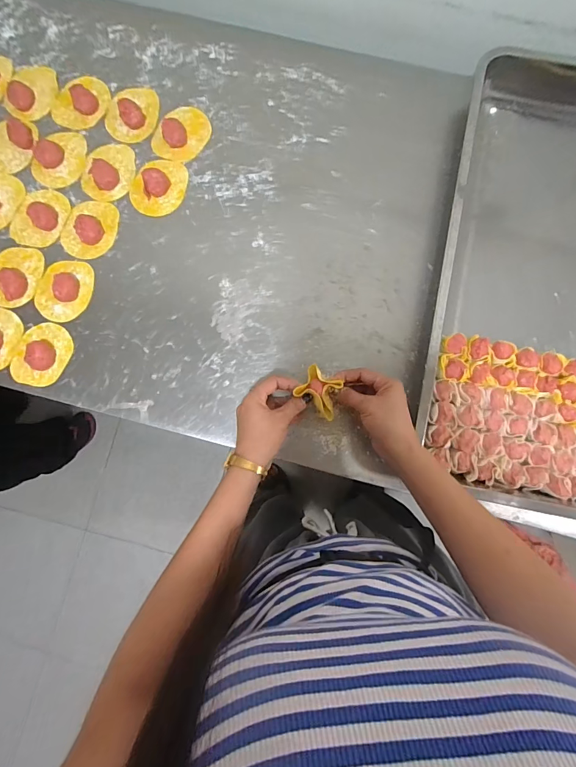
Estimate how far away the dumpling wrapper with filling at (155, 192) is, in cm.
53.5
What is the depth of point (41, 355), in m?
0.490
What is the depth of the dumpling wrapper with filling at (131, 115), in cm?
55.0
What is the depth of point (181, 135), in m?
0.542
